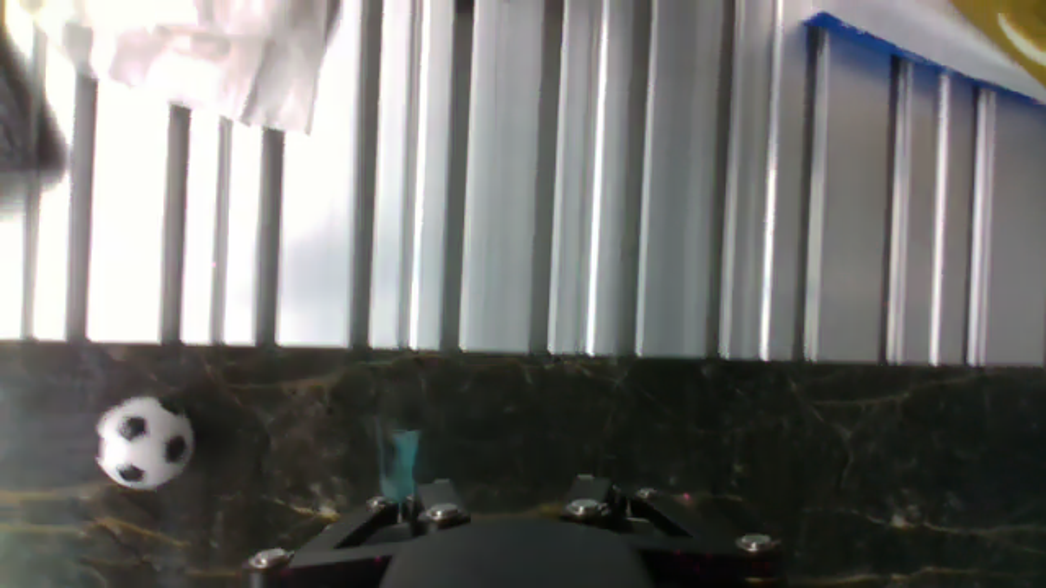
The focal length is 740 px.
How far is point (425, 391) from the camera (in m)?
0.32
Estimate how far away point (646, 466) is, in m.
0.33
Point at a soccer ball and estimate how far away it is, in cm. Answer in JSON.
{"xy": [143, 430], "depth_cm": 28.9}
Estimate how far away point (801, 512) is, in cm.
32.7
